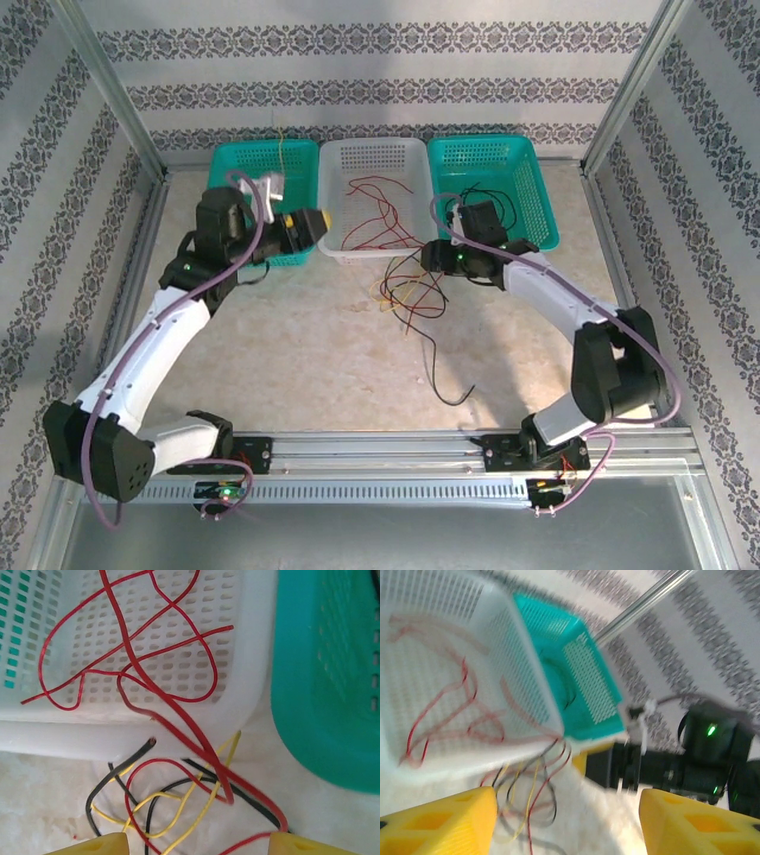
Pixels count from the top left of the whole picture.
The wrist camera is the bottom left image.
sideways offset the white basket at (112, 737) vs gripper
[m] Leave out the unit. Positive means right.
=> -0.039
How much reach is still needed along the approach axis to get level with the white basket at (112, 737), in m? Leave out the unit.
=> 0.048
